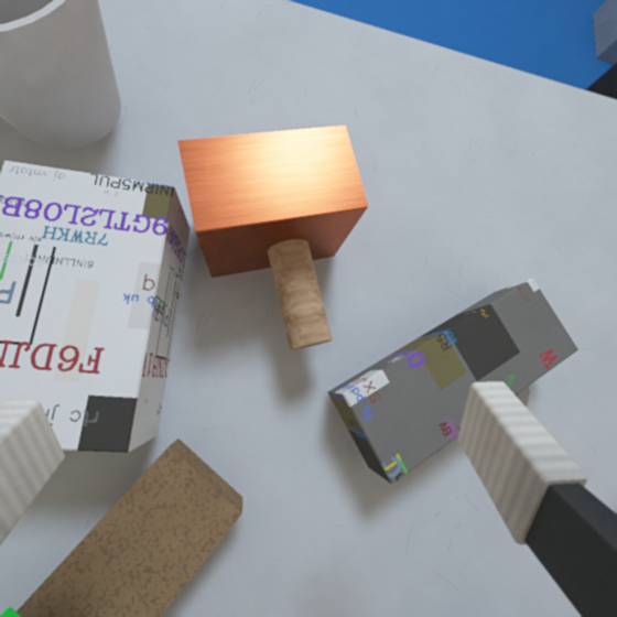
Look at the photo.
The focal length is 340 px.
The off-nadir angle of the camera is 16°.
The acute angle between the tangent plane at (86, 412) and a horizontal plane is 0°.
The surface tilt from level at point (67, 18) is 80°.
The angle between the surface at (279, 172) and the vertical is 90°.
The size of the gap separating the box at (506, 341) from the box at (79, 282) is 9 cm.
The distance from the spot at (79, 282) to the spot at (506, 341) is 21 cm.
